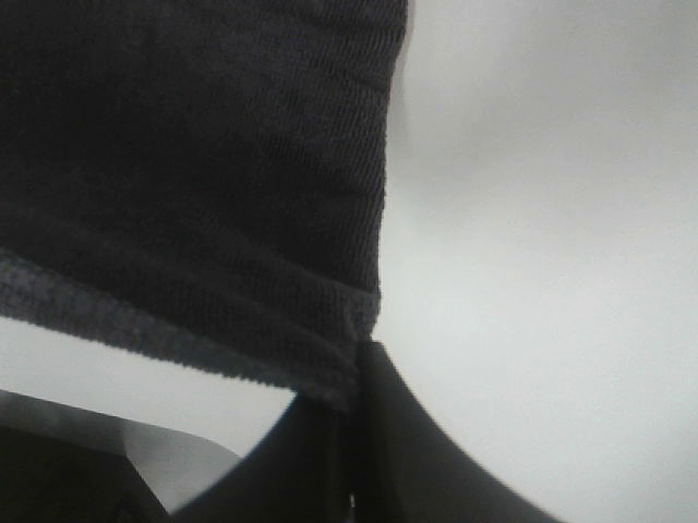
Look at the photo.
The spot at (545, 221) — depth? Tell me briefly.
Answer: The camera is separated from the spot at (545, 221) by 20.3 cm.
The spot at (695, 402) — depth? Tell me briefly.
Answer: The camera is separated from the spot at (695, 402) by 23.6 cm.
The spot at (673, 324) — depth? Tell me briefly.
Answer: The camera is separated from the spot at (673, 324) by 22.0 cm.
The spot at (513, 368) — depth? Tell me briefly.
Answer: The camera is separated from the spot at (513, 368) by 23.4 cm.
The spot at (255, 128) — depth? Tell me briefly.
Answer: The camera is separated from the spot at (255, 128) by 16.9 cm.
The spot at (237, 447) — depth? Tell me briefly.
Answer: The camera is separated from the spot at (237, 447) by 26.5 cm.
